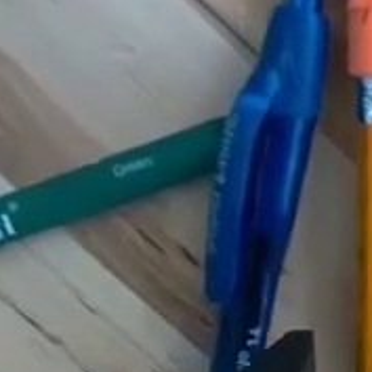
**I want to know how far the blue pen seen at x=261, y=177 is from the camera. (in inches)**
About 4.4 in

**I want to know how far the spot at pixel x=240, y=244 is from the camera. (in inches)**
About 4.5 in

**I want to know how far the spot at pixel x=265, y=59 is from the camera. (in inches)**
About 4.4 in

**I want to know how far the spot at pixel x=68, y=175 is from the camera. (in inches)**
About 4.9 in

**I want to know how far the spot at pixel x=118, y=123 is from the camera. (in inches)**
About 4.8 in

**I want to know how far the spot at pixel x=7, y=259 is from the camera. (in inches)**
About 5.1 in

